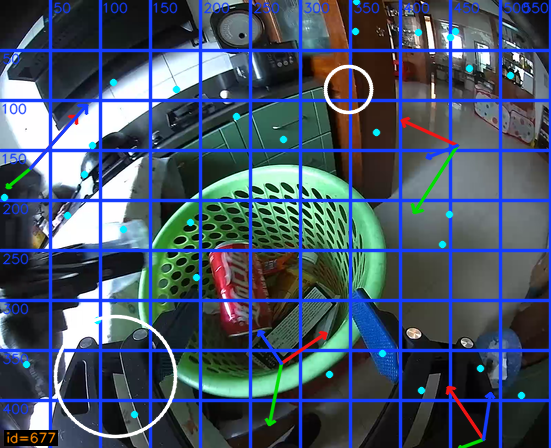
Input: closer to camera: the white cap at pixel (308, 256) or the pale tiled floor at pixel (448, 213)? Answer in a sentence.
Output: That's the white cap.
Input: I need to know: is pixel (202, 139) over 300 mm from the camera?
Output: Yes.
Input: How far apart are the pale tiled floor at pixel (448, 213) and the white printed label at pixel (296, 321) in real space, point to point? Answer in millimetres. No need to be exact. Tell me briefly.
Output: Close to 1293 mm.
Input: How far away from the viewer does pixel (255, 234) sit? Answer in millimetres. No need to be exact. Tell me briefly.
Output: Roughly 356 mm.
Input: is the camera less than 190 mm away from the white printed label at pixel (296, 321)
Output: No.
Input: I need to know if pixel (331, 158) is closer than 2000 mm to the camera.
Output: Yes.
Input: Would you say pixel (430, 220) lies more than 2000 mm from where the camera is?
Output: No.
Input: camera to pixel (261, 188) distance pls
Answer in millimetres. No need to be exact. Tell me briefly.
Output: Roughly 299 mm.
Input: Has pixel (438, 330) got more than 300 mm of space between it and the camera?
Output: Yes.
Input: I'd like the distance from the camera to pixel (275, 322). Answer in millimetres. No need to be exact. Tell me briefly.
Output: Depth: 265 mm.
